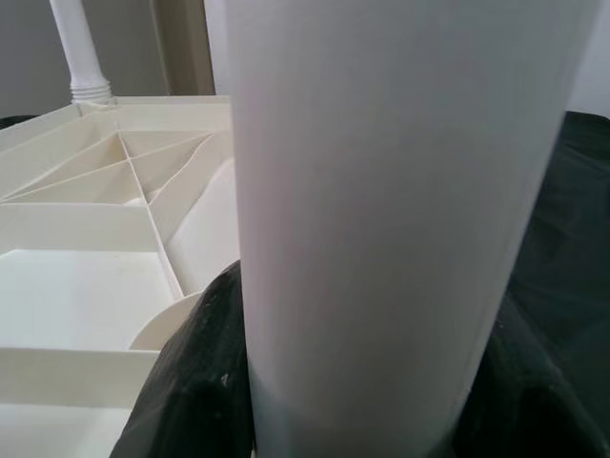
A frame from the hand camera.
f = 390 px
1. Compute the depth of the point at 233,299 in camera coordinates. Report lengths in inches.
Roughly 2.7 inches from the viewpoint.
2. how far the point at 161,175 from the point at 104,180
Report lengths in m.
Around 0.047 metres.
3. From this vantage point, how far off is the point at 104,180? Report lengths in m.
Estimated at 0.315 metres.
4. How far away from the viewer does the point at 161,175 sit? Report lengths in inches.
Around 13.6 inches.
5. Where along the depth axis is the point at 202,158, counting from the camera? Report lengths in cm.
36.7 centimetres from the camera.
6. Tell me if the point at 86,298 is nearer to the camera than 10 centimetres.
No.
